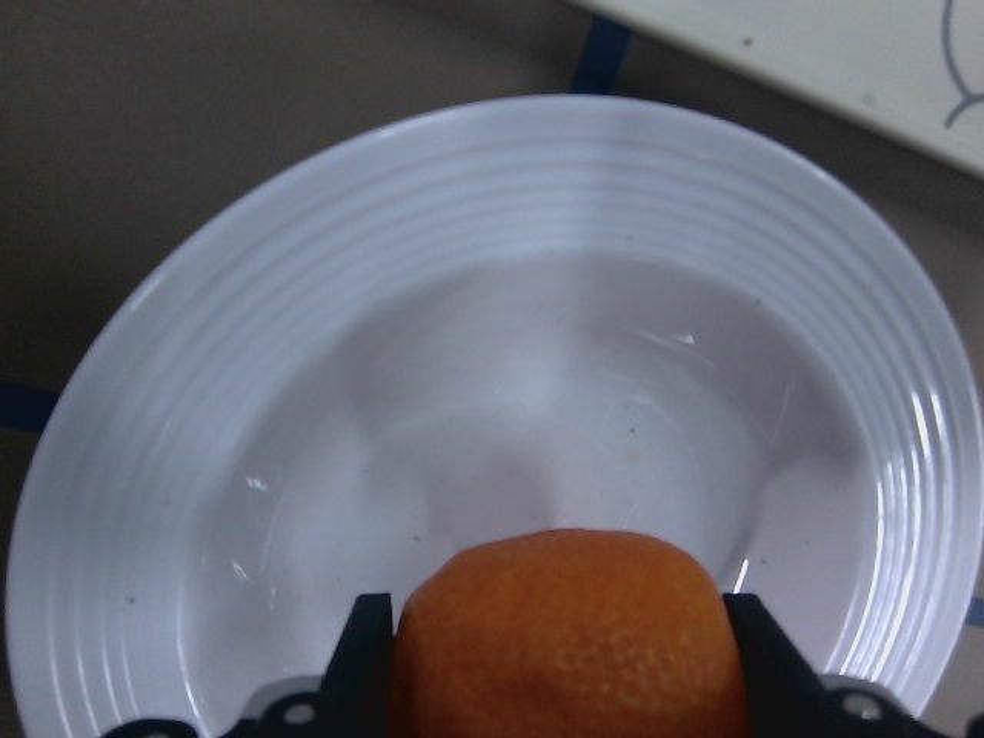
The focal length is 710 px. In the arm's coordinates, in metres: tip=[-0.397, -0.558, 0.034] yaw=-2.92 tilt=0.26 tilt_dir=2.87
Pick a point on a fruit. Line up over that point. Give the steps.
Fruit: at (561, 637)
Going straight down, the gripper lands at: (518, 564)
Gap right in the image ≈ -0.009 m (measured parallel to the ground, though from here the point appears right of the landing spot)
Gap up in the image ≈ 0.020 m (measured parallel to the ground, though from here the point appears below the landing spot)
Image right, in the arm's axes = (cos(yaw), sin(yaw)) = (cos(-2.92), sin(-2.92)) = (-0.976, -0.220)
Image up, in the arm's axes = (-sin(yaw), cos(yaw)) = (0.220, -0.976)
Move = gap right * image right + gap up * image up = -0.009 * (-0.976, -0.220) + 0.020 * (0.220, -0.976) = (0.013, -0.018) m
Target = tip + move = (-0.397, -0.558) + (0.013, -0.018) = (-0.384, -0.576) m
Distance to move = sqrt(0.013^2 + (-0.018)^2) = 0.022 m
Lined up before moving (within 0.02 m)? 0.022 >= 0.02, so no
